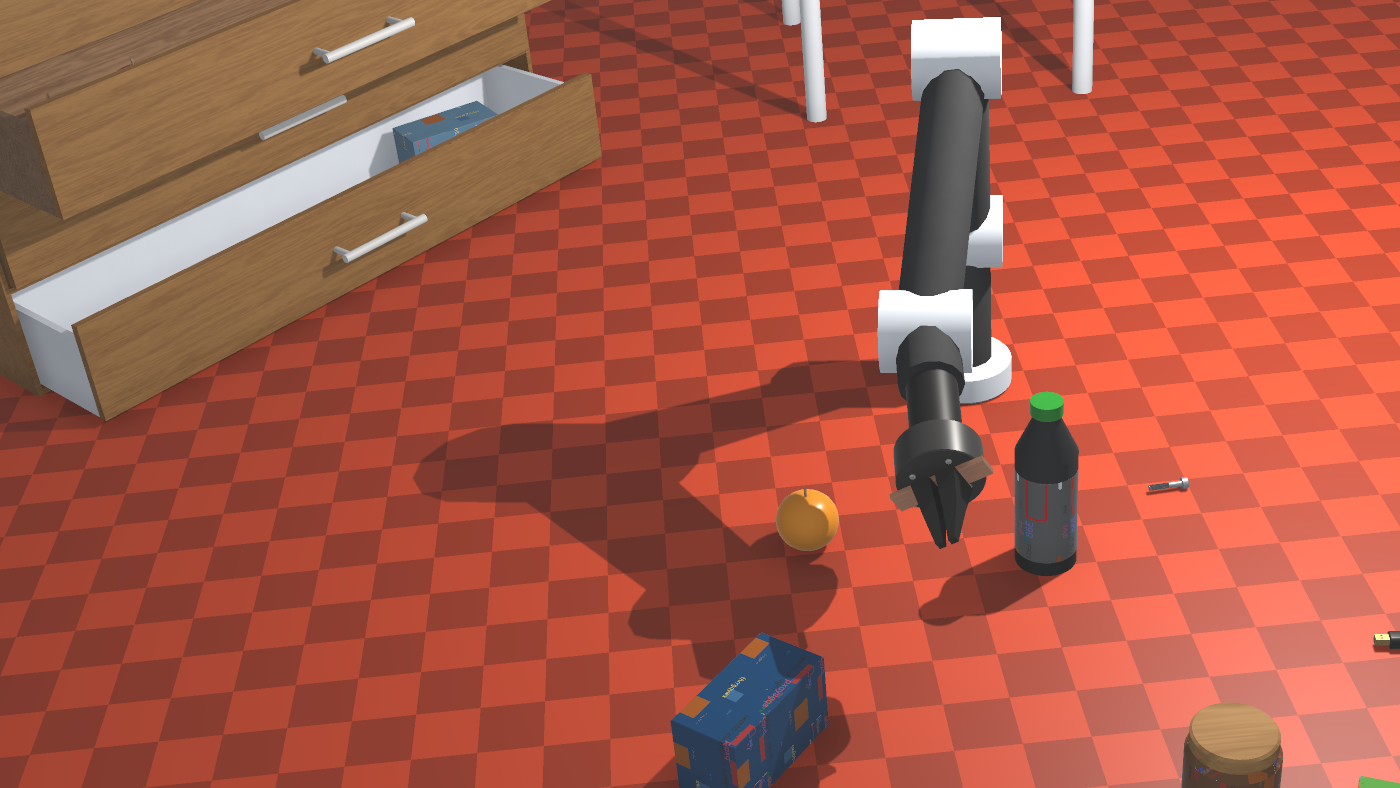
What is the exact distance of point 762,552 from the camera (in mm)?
1804

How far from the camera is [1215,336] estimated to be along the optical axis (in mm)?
2060

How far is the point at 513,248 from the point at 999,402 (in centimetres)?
72.0

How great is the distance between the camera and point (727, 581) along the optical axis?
177.1 cm

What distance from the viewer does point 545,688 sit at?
5.460ft

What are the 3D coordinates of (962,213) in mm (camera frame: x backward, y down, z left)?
(-1689, -164, -239)

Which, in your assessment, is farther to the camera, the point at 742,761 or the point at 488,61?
the point at 488,61

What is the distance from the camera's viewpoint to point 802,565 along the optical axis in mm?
1781

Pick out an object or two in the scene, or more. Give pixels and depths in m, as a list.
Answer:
- box (752, 718): 1.494 m
- bolt (1180, 483): 1.824 m

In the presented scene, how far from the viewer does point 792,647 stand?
1.56 m

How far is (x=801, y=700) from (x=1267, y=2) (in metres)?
1.76

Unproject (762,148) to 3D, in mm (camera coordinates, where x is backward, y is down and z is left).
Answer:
(-2581, -341, -87)

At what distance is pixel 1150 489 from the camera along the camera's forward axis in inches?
71.76

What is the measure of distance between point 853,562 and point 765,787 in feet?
1.03

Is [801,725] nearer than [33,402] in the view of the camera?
Yes

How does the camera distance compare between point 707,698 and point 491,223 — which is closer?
point 707,698

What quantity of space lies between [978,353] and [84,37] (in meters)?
1.01

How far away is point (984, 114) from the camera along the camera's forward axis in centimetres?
178.2
